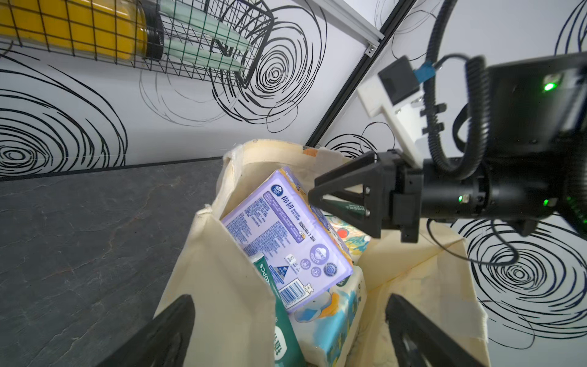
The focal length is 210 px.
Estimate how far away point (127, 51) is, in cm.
17.7
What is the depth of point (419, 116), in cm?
17.6
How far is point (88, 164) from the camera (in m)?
0.41
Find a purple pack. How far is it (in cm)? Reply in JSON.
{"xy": [274, 224], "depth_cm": 23.4}
